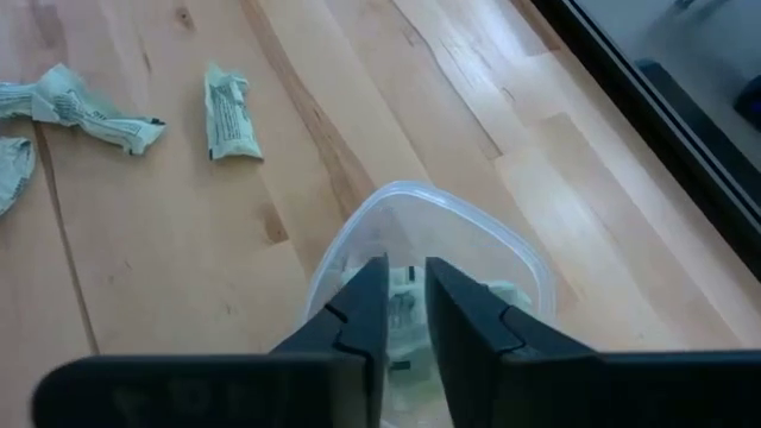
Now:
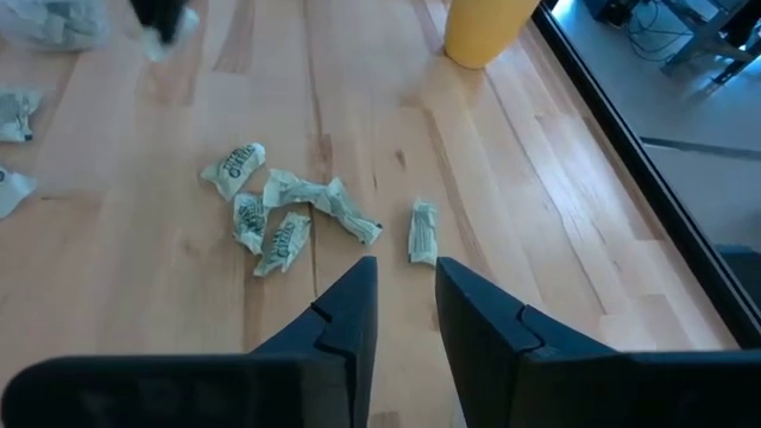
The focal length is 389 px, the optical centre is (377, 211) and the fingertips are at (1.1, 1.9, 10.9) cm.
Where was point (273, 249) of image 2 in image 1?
out of view
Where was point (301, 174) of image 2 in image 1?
[9, 72]
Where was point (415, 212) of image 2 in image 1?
[211, 88]
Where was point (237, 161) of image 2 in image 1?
out of view
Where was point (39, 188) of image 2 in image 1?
out of view
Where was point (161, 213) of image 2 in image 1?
out of view
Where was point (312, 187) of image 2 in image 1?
[14, 88]
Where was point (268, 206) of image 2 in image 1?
out of view
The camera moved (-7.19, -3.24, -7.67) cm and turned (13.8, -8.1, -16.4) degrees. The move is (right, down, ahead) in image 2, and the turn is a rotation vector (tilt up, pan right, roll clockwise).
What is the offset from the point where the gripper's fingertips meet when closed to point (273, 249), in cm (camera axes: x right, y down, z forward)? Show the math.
Same point in image 1: out of view, so can't triangulate
Depth by eye ≈ 24.9 cm
Right of the camera = (x - centre x) * depth / focal length = (273 - 377) * 24.9 / 389 = -6.7 cm
Down from the camera = (y - centre y) * depth / focal length = (249 - 211) * 24.9 / 389 = 2.4 cm
Offset = (right, down, depth) - fingertips = (-6.7, 2.4, 24.9) - (1.1, 1.9, 10.9) = (-7.8, 0.5, 14.0) cm
Between the fingers? no
